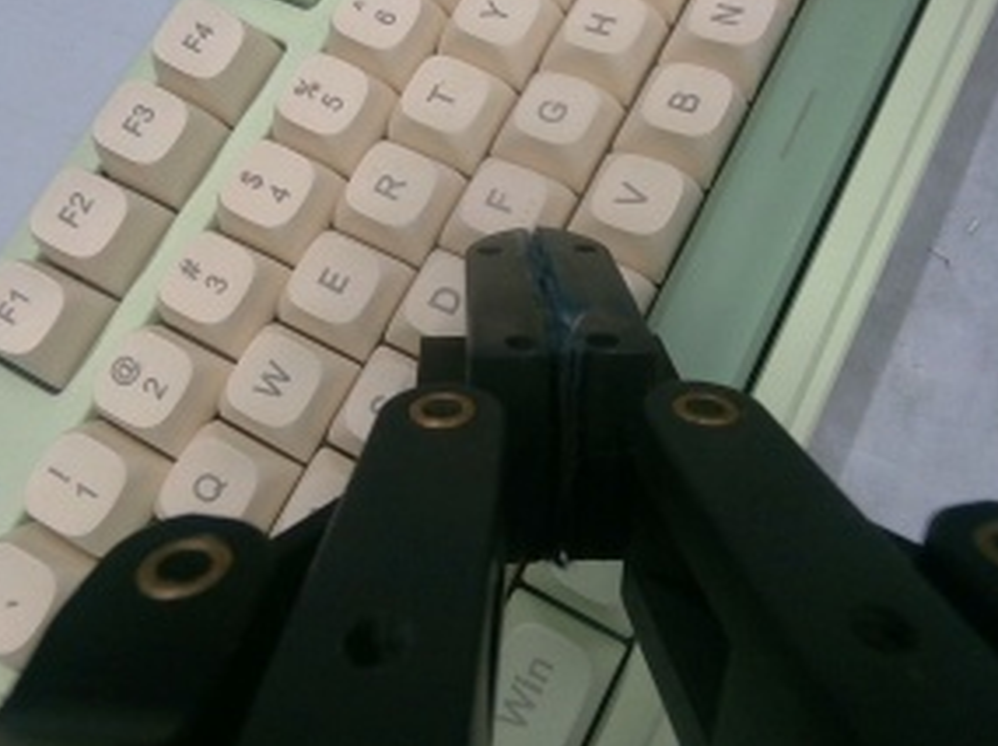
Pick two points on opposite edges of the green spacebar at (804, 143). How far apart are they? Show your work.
Physical size ≈ 1.7 cm
Edges: (751, 118), (846, 163)
Apparent size = √((846 − 751)² + (163 − 118)²) = 105 px
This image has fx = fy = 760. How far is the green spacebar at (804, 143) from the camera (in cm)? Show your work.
Distance from the camera = focal length × physical size / apparent size = 760 × 1.7 / 105 = 12.3 cm
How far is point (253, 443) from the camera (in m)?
0.120
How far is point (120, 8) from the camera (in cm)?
19.8
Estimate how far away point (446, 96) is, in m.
0.131
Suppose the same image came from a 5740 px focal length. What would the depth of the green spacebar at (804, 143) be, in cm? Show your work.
Distance from the camera = focal length × physical size / apparent size = 5740 × 1.7 / 105 = 92.9 cm
